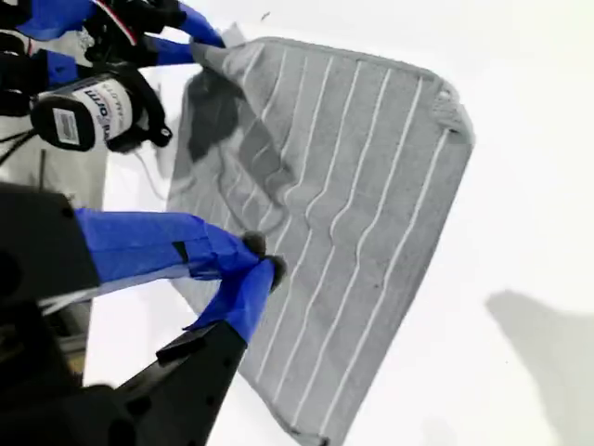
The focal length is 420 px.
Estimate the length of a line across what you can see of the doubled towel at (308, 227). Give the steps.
Actual size: about 29.4 cm
Edge pixels: (274, 414), (341, 50)
Size in the image = sqrt((341 - 274)^2 + (414 - 50)^2) = 370 px
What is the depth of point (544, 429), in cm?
21.4
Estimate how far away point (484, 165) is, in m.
0.231
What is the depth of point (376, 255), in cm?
27.8
